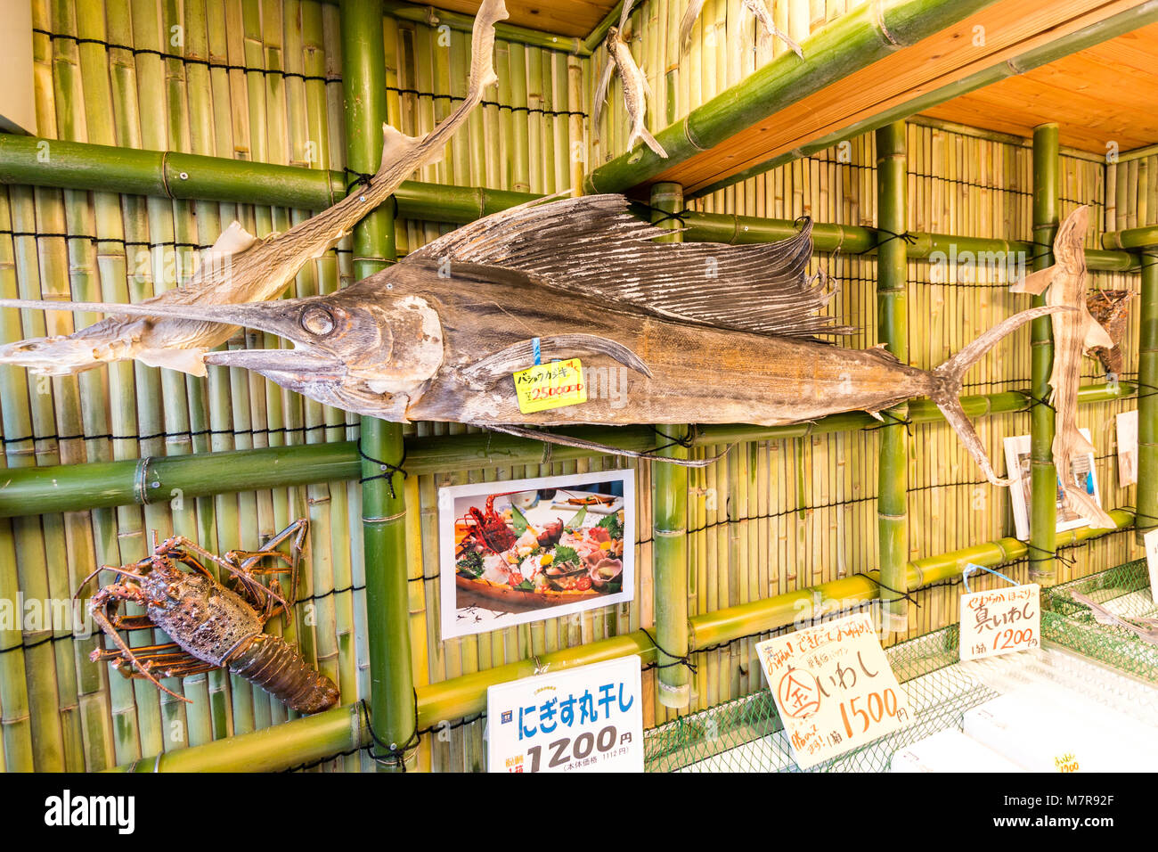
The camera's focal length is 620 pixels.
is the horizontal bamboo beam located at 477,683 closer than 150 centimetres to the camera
Yes
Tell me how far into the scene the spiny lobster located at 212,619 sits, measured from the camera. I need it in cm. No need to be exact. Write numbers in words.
Seventy-nine centimetres
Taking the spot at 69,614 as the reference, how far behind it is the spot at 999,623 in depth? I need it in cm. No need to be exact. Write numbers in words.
Forty-four centimetres
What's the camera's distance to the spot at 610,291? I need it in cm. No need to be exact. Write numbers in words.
Eighty-three centimetres
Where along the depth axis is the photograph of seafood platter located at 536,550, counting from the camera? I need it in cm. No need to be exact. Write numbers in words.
One hundred two centimetres
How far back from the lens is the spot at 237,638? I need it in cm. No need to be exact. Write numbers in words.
Eighty-one centimetres
